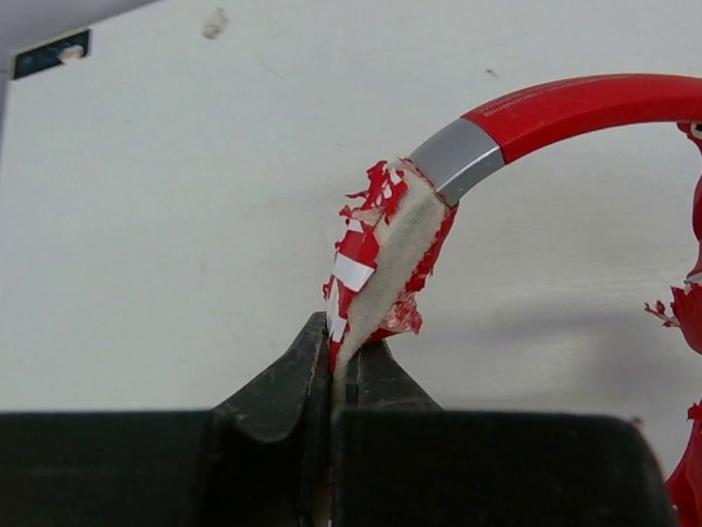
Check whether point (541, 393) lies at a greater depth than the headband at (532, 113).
yes

